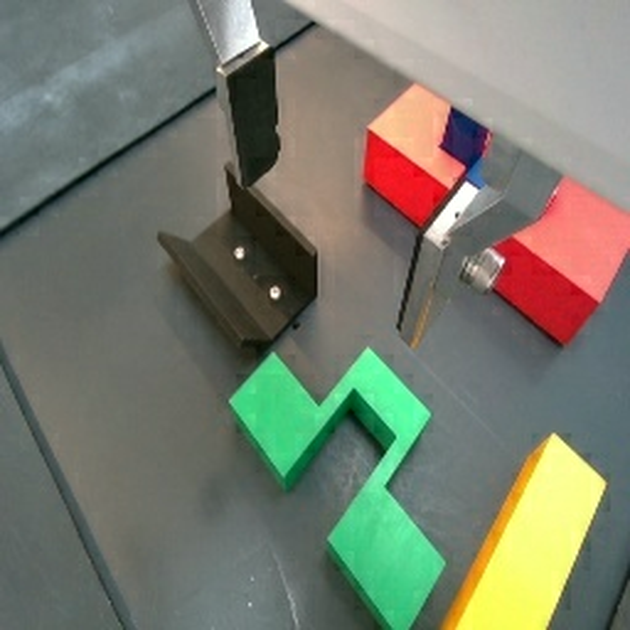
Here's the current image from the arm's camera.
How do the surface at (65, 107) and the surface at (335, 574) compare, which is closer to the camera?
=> The surface at (335, 574).
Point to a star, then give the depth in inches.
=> Can't see any star.
